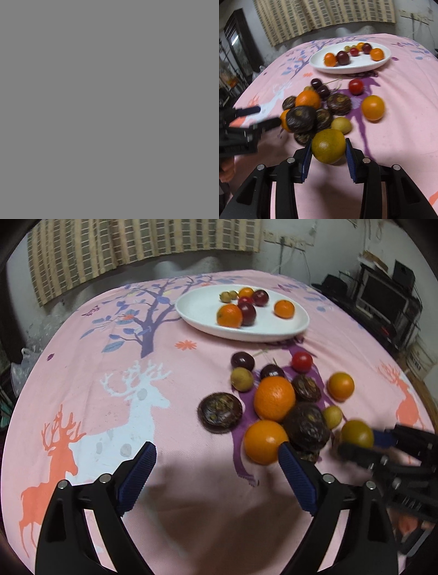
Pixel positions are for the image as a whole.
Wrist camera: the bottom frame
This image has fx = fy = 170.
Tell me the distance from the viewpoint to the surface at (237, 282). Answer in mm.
about 441 mm
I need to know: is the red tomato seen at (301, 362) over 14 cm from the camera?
yes
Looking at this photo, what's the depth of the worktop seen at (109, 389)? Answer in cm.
about 19.0 cm
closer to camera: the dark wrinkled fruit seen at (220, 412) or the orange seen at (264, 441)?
the orange
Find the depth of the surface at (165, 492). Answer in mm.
about 125 mm
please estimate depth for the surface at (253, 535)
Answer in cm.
about 10.2 cm
